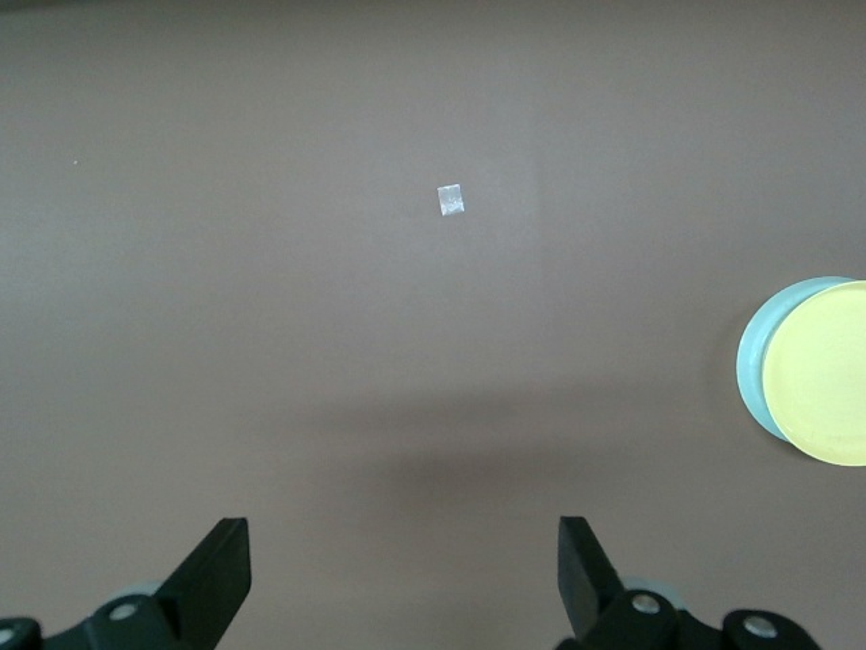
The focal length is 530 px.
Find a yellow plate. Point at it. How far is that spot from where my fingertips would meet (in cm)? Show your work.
Where the fingertips would meet: at (404, 529), depth ≈ 16.4 cm
Yellow plate: at (827, 394), depth ≈ 49.6 cm
Forward = object depth - fingertip depth = 49.6 - 16.4 = 33.2 cm
Right of the fingertips ≈ 38.3 cm
Down from the fingertips ≈ -0.1 cm
Total distance = sqrt(forward^2 + right^2 + down^2) = sqrt(33.2^2 + 38.3^2 + (-0.1)^2) = 50.7 cm
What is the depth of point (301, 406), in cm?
59.3
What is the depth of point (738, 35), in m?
0.514
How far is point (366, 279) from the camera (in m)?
0.570
